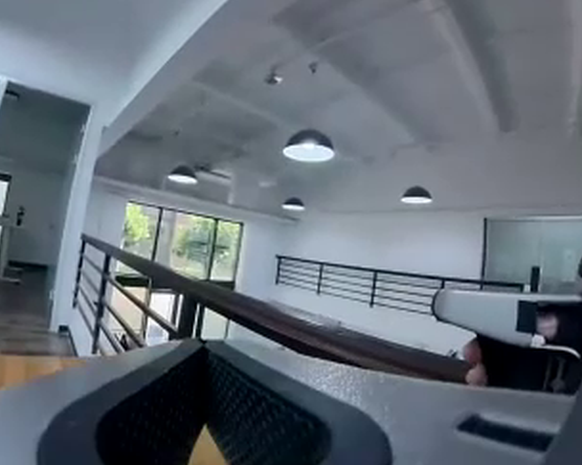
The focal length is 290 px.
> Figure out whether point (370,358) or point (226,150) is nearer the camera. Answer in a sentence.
Weighing point (226,150) against point (370,358) for camera distance, the nearer is point (370,358).
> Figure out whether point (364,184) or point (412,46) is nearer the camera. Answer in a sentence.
Weighing point (412,46) against point (364,184) for camera distance, the nearer is point (412,46).
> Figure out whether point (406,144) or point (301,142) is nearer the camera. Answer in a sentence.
Weighing point (301,142) against point (406,144) for camera distance, the nearer is point (301,142).
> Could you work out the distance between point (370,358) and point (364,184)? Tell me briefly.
Straight-line distance, point (370,358) to point (364,184): 6.58 meters.
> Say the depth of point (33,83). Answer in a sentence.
The camera sees point (33,83) at a depth of 1.73 meters.
